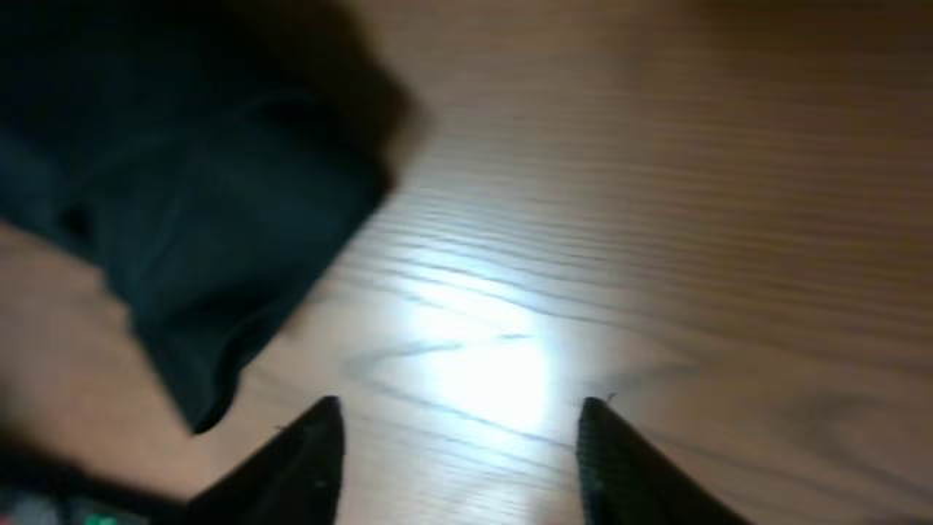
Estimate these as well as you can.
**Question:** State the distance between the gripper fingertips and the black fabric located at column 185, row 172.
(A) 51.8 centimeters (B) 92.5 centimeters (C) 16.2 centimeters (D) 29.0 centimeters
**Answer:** C

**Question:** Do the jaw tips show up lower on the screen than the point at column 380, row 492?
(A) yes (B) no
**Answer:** B

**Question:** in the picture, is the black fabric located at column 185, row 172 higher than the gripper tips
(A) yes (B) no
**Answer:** A

